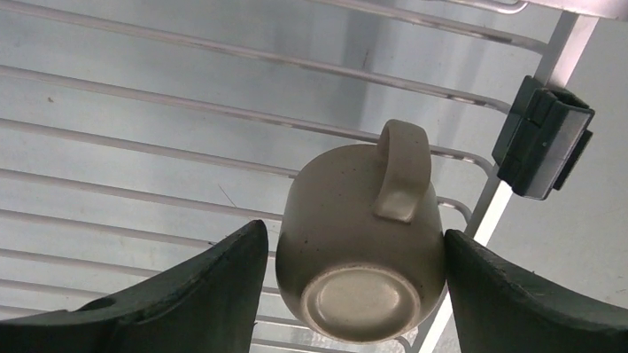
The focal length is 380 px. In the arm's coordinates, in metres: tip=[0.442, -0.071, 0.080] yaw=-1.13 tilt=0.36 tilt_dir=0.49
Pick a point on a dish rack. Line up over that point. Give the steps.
Dish rack: pixel (157, 118)
Going straight down, the gripper lands at: (353, 236)
Offset right in the image ≈ -0.103 m
Offset up in the image ≈ 0.024 m
Image right, in the arm's axes = (cos(yaw), sin(yaw)) = (cos(-1.13), sin(-1.13)) = (0.427, -0.904)
Image up, in the arm's axes = (-sin(yaw), cos(yaw)) = (0.904, 0.427)
Move = offset right × image right + offset up × image up = -0.103 × (0.427, -0.904) + 0.024 × (0.904, 0.427) = (-0.022, 0.103) m
New position = tip + move = (0.442, -0.071) + (-0.022, 0.103) = (0.420, 0.032) m
Length of the move = √((-0.022)² + 0.103²) = 0.105 m
Lined up to begin with (within 0.02 m)? 0.105 ≥ 0.02, so no
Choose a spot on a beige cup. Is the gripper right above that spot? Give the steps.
Beige cup: pixel (334, 207)
Going straight down, the gripper lands at: (353, 236)
Offset right in the image ≈ -0.006 m
Offset up in the image ≈ 0.023 m
Image right, in the arm's axes = (cos(yaw), sin(yaw)) = (cos(-1.13), sin(-1.13)) = (0.427, -0.904)
Image up, in the arm's axes = (-sin(yaw), cos(yaw)) = (0.904, 0.427)
Move = offset right × image right + offset up × image up = -0.006 × (0.427, -0.904) + 0.023 × (0.904, 0.427) = (0.018, 0.015) m
New position = tip + move = (0.442, -0.071) + (0.018, 0.015) = (0.460, -0.056) m
Length of the move = √(0.018² + 0.015²) = 0.023 m
Lined up (within 0.02 m)? 0.023 ≥ 0.02, so no
